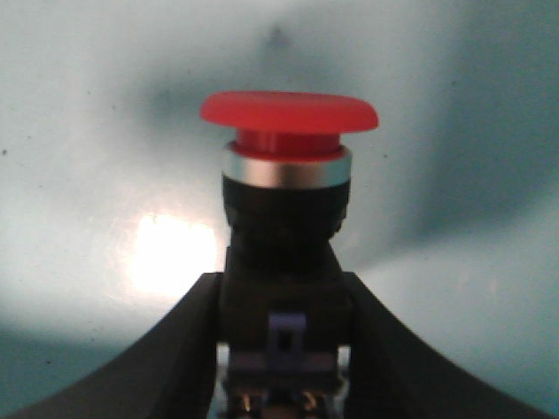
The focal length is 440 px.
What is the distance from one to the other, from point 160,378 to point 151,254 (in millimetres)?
89

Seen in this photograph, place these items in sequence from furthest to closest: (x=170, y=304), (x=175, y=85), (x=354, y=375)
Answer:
(x=170, y=304), (x=175, y=85), (x=354, y=375)

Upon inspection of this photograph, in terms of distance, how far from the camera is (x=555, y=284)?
0.480 ft

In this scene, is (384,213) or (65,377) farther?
(65,377)

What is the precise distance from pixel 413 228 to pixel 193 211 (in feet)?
0.238

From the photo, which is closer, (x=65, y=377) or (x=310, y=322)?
(x=310, y=322)

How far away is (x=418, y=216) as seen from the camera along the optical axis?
0.142 metres

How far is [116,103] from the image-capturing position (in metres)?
0.135

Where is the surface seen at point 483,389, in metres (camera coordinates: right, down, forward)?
(0.031, 0.027, 0.067)

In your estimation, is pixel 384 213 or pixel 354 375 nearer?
pixel 354 375

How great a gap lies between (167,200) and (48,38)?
6.0cm

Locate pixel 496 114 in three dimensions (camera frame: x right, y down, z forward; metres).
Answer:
(0.064, -0.028, 0.131)

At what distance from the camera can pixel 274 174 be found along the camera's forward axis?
0.299ft

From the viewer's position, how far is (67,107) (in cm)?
13.6

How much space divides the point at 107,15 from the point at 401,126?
0.093 m

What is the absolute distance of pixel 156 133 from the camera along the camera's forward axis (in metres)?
0.138

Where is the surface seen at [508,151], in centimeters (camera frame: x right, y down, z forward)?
(7.0, -1.8, 13.4)

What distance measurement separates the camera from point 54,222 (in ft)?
0.489

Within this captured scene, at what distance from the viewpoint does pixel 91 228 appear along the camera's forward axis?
0.489ft

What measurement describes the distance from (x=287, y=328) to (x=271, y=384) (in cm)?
1.4

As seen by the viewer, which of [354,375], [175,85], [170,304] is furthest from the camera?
[170,304]

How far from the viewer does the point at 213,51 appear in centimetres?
12.9

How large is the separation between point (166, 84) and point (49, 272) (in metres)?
0.080
